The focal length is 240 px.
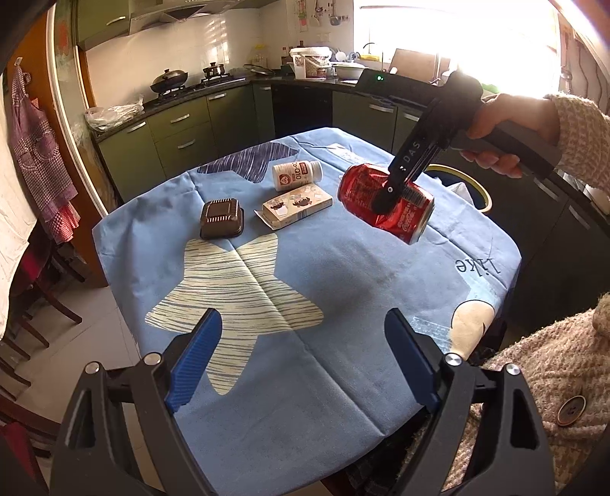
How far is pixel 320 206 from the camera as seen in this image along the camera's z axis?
1.198 feet

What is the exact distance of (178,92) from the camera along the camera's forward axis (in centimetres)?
136.1

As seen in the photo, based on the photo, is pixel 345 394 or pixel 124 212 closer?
pixel 345 394

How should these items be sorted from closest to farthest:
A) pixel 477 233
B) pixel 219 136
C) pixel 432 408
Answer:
pixel 432 408
pixel 477 233
pixel 219 136

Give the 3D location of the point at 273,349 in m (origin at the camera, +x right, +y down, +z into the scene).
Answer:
(-0.030, 0.101, 0.223)

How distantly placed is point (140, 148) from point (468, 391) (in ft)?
6.18

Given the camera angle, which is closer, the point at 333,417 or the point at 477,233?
the point at 333,417

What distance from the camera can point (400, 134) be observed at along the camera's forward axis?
2.925 ft

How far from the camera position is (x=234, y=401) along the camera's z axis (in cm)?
18.4

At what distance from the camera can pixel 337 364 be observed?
209 mm

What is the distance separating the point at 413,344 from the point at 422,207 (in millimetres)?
165

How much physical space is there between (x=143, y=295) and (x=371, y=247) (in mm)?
325

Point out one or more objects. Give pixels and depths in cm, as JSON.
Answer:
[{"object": "beige carton", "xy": [297, 206], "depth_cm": 35.3}, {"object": "white pill bottle", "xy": [297, 176], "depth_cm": 38.4}, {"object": "brown plastic box", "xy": [222, 219], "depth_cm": 32.0}]

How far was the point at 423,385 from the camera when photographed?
6.9cm

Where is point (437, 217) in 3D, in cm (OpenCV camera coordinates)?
(23.0, -5.7, 35.1)

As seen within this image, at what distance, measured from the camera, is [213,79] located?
1.47 meters

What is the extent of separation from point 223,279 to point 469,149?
30.8 cm

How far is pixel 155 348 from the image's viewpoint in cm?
21.8
